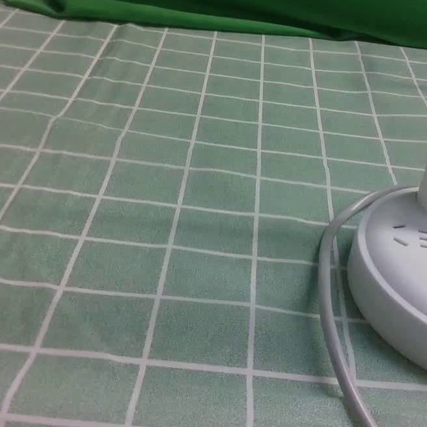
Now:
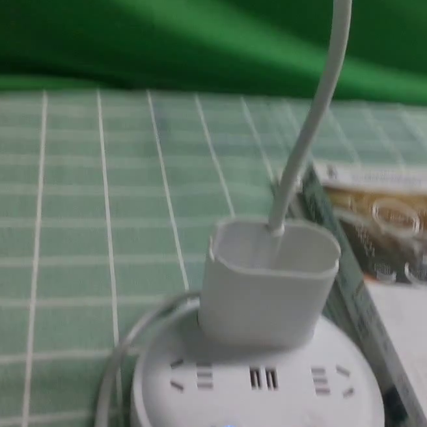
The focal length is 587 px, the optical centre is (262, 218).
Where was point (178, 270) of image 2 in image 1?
[386, 172]
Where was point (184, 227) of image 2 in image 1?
[392, 141]
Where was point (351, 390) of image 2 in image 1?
out of view
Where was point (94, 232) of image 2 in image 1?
[309, 135]
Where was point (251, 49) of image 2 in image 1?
out of view
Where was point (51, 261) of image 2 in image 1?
[272, 151]
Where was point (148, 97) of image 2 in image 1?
[356, 46]
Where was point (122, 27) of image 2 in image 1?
out of view
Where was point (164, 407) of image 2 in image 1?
[389, 254]
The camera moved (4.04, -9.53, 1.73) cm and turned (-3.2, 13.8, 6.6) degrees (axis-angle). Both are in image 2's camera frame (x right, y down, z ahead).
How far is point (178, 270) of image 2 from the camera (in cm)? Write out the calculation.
Same point in image 1: (386, 172)
Lens distortion: small
With the camera's turn undone = (386, 172) rotated by (3.2, -13.8, -6.6) degrees = (236, 134)
Shift in y = 134 - 270 = -136 px
Pixels from centre = 134 - 218 = -84 px
Depth = (focal length × move down - pixels from centre × move ahead) / shift = (587 × (-9.53) - (-84) × 1.73) / (-136) = (-5594.11 - (-145.32)) / (-136) = -5448.79 / (-136) = 40.1 cm
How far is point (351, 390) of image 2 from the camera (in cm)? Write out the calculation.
Same point in image 1: out of view, so can't triangulate
Depth ≈ 31.7 cm
